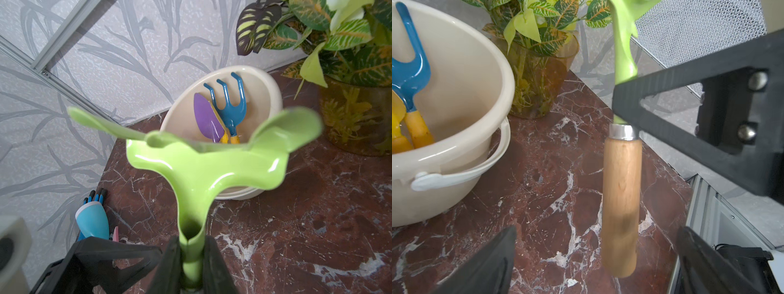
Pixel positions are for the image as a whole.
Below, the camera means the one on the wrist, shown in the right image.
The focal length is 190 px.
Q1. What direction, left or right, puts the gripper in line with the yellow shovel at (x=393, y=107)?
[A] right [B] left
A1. B

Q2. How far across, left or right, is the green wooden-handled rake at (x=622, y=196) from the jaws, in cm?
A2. 1.5 cm right

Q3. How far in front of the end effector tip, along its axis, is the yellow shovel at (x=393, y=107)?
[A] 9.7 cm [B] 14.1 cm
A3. B

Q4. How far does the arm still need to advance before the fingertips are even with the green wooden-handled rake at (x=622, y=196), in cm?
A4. 1.4 cm

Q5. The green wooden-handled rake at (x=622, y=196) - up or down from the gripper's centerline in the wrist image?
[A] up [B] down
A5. A

